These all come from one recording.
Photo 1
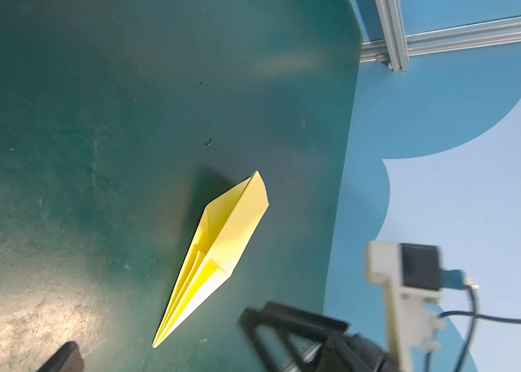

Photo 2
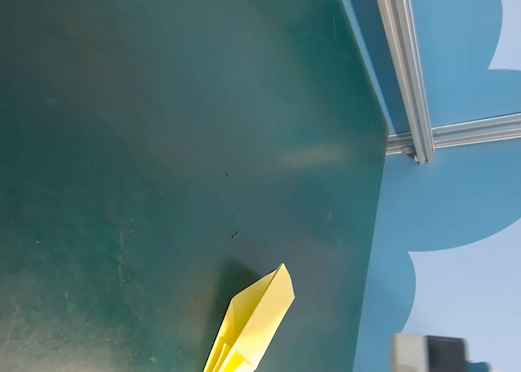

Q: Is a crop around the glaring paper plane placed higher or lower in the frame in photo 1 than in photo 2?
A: higher
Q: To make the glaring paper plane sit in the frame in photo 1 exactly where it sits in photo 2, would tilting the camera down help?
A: no
